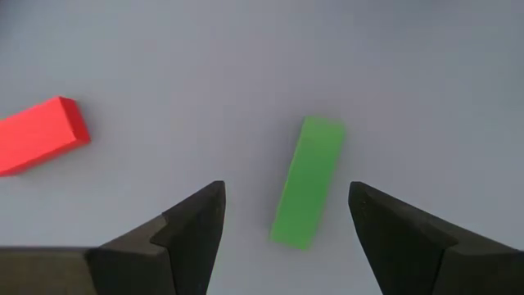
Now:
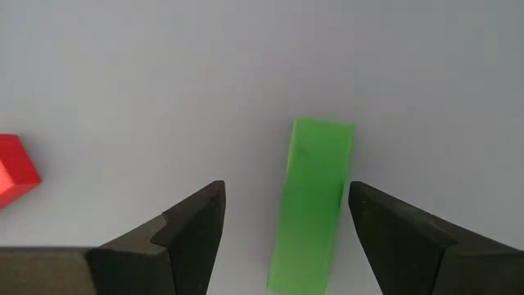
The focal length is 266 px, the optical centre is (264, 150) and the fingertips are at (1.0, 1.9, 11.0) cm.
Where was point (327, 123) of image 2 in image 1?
[326, 125]
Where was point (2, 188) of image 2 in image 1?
[67, 140]
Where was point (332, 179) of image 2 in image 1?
[328, 168]
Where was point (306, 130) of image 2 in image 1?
[311, 128]
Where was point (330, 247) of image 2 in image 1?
[323, 213]
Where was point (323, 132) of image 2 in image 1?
[323, 131]
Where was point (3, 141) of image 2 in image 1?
[66, 103]
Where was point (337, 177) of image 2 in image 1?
[331, 165]
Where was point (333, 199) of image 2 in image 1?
[327, 183]
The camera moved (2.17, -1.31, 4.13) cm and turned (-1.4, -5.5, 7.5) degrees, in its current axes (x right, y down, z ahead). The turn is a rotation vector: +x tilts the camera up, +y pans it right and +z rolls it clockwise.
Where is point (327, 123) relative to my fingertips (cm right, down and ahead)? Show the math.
Same point in image 1: (326, 125)
Lens distortion: small
Corrected for the turn = (326, 125) rotated by (1.4, 5.5, -7.5) degrees = (349, 108)
Disparity in x = 349 - 327 = 22 px
Pixels from centre = 349 - 264 = 85 px
Depth = (focal length · move right - pixels from centre · move ahead) / disparity = (266 · 2.17 - 85 · 4.13) / 22 = (577.22 - 351.05) / 22 = 226.17 / 22 = 10.3 cm
Right of the camera = (x - centre x) · depth / focal length = (327 - 264) · 10.3 / 266 = 2.4 cm
Down from the camera = (y - centre y) · depth / focal length = (123 - 150) · 10.3 / 266 = -1.0 cm
From the fingertips = (right, down, depth) - fingertips = (2.4, -1.0, 10.3) - (1.0, 1.9, 11.0) = (1.4, -2.9, -0.7) cm
Between the fingers? no
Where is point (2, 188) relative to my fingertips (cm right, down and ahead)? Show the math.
Same point in image 1: (67, 140)
Lens distortion: small
Corrected for the turn = (67, 140) rotated by (1.4, 5.5, -7.5) degrees = (104, 157)
Disparity in x = 104 - 2 = 102 px
Pixels from centre = 104 - 264 = -160 px
Depth = (focal length · move right - pixels from centre · move ahead) / disparity = (266 · 2.17 - (-160) · 4.13) / 102 = (577.22 - (-660.8)) / 102 = 1238.02 / 102 = 12.1 cm
Right of the camera = (x - centre x) · depth / focal length = (2 - 264) · 12.1 / 266 = -11.9 cm
Down from the camera = (y - centre y) · depth / focal length = (188 - 150) · 12.1 / 266 = 1.7 cm
From the fingertips = (right, down, depth) - fingertips = (-11.9, 1.7, 12.1) - (1.0, 1.9, 11.0) = (-12.9, -0.2, 1.1) cm
Between the fingers? no
